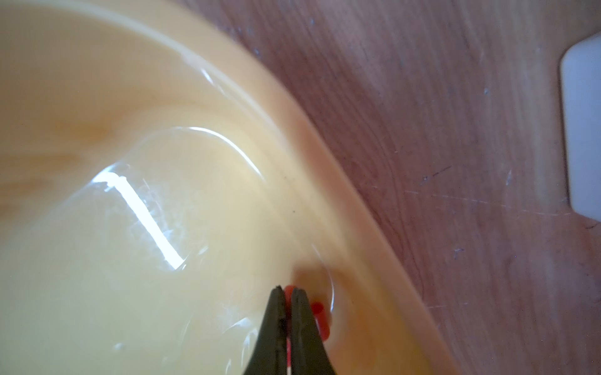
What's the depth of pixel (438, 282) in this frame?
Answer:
Depth: 13.0 cm.
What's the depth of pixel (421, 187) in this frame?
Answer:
Depth: 11.5 cm.
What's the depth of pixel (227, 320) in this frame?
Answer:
Depth: 11.1 cm.
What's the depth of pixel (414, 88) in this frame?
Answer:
Depth: 10.4 cm.
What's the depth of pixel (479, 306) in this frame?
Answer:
Depth: 13.9 cm.
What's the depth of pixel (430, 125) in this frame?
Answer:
Depth: 10.9 cm.
